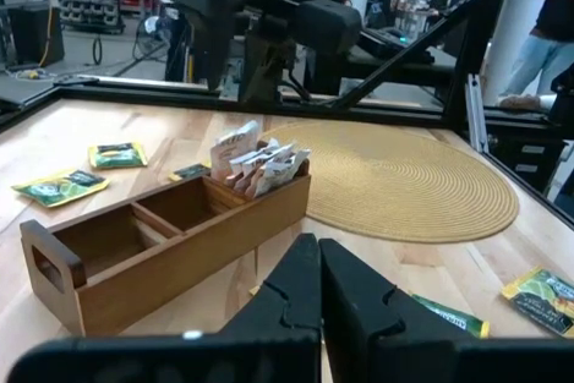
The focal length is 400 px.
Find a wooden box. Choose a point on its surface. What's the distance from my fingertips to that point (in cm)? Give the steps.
Where the fingertips would meet: pixel (322, 255), depth: about 11.0 cm
Wooden box: pixel (167, 249), depth: about 27.7 cm
Forward = object depth - fingertip depth = 27.7 - 11.0 = 16.7 cm
Right of the fingertips: about -9.3 cm
Down from the fingertips: about 2.5 cm
Distance = sqrt(forward^2 + right^2 + down^2) = sqrt(16.7^2 + (-9.3)^2 + 2.5^2) = 19.3 cm
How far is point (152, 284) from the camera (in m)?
0.28
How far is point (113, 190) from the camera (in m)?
0.43
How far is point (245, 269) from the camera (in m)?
0.34
